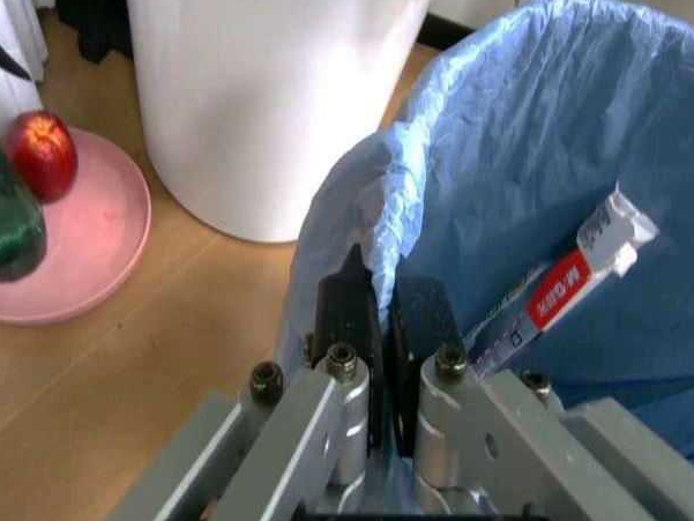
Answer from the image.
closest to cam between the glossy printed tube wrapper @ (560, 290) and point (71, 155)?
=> The glossy printed tube wrapper @ (560, 290) sits closer.
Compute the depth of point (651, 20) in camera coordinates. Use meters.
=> It's 0.154 m away.
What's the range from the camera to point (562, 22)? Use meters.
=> About 0.155 m from the camera.
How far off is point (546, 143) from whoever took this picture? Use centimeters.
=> 19.0 cm or so.
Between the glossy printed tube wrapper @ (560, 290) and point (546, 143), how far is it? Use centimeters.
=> Just about 7.3 cm.
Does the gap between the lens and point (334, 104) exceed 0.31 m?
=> yes
